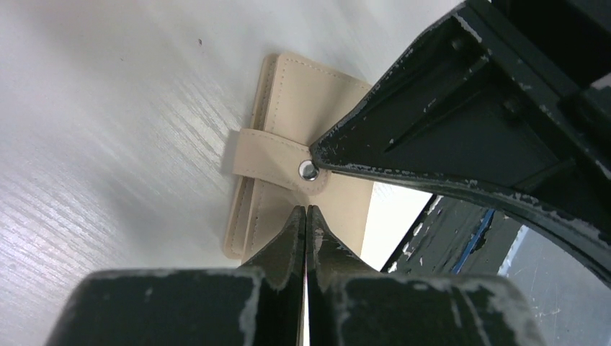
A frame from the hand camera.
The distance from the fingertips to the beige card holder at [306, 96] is 2.2 in.
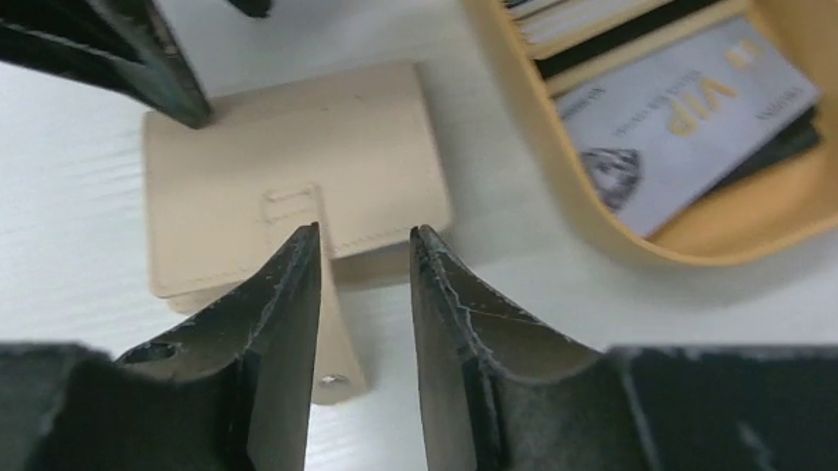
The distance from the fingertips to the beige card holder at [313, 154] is 2.7 in.
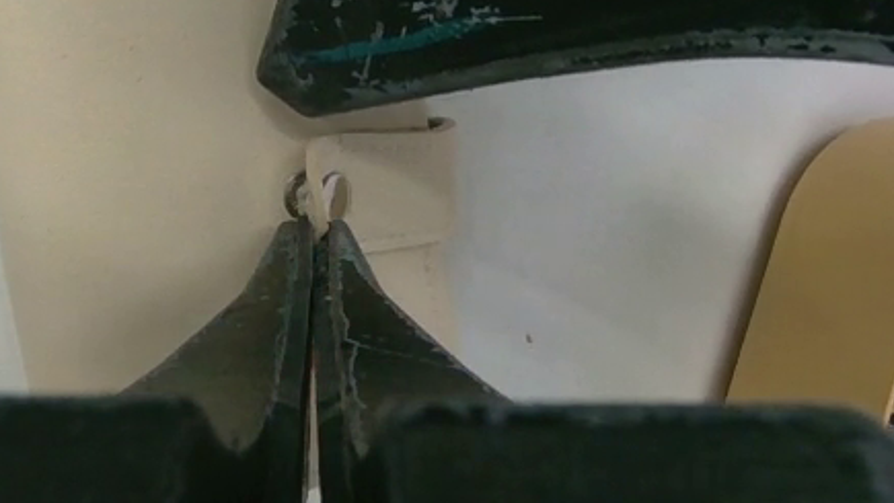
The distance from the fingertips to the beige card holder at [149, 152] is 1.2 in.
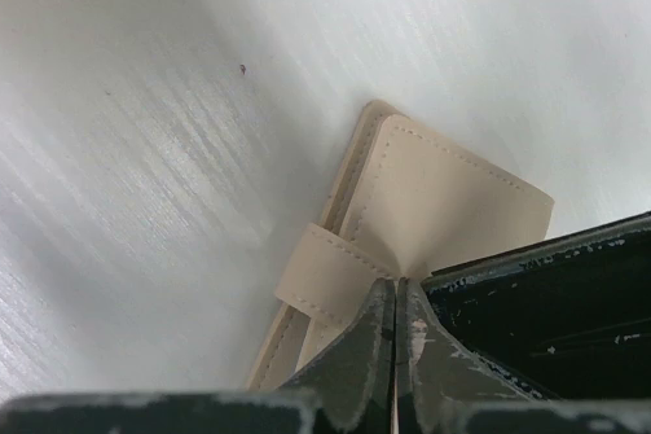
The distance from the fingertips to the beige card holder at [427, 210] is 1.0 in.
